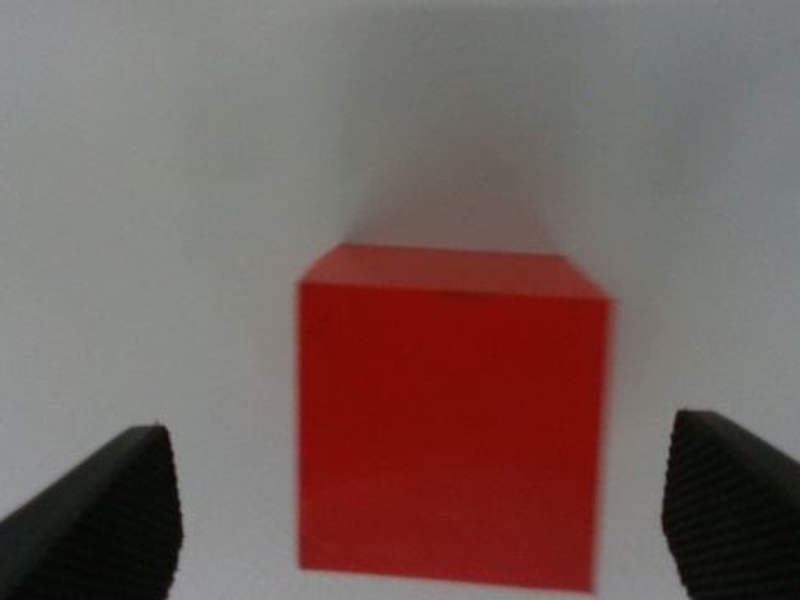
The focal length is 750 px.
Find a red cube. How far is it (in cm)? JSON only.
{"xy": [449, 419], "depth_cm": 12.7}
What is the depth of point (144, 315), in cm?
16.7
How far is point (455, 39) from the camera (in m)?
0.151
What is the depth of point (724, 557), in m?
0.100
